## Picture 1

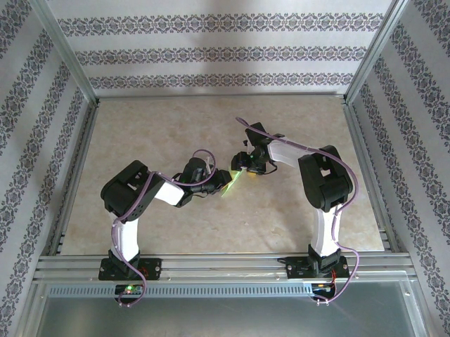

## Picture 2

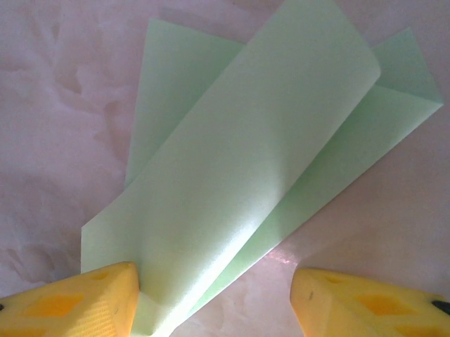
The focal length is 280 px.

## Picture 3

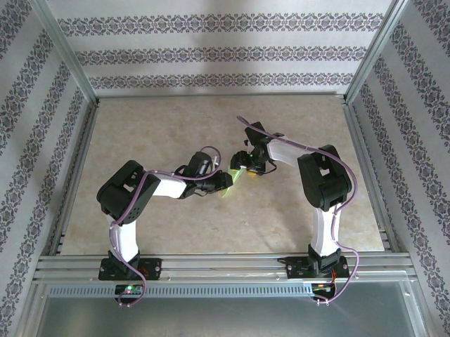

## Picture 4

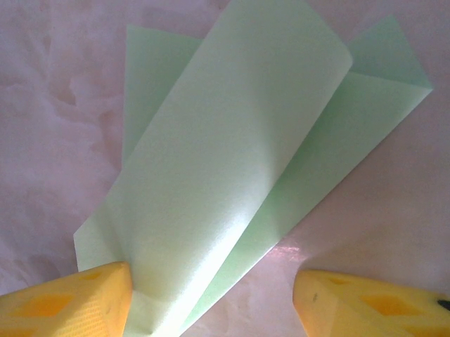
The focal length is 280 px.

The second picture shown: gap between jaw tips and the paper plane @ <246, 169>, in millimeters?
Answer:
40
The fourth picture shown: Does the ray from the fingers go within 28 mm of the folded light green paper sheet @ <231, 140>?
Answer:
No
